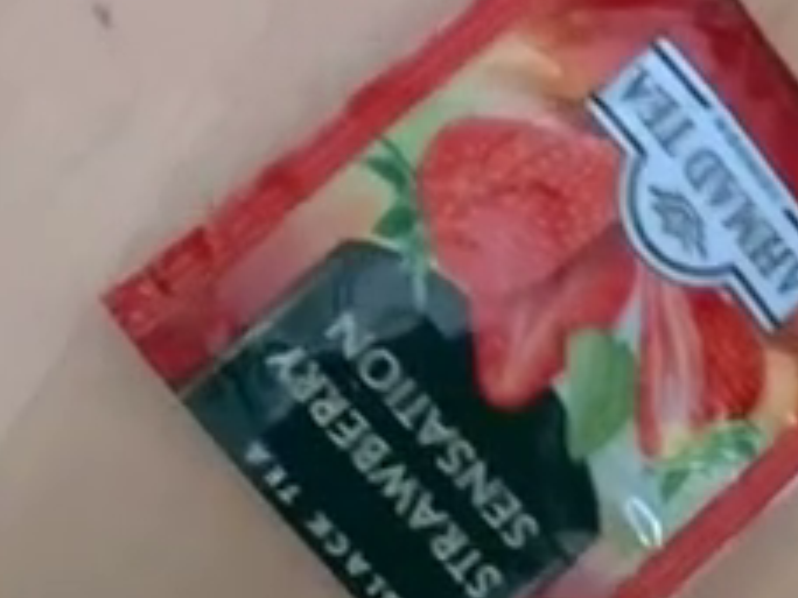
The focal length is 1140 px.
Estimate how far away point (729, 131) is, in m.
0.120
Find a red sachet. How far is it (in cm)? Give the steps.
Location: (540, 319)
Endpoints: (364, 85), (733, 538)
Span in pixels = sqrt((733 - 364)^2 + (538 - 85)^2) = 584 px
Physical span: about 6.2 cm
Depth = focal length * physical span / span in pixels = 1140 * 6.2 / 584 = 12.1 cm
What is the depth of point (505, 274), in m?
0.117
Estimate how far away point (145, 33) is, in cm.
11.4
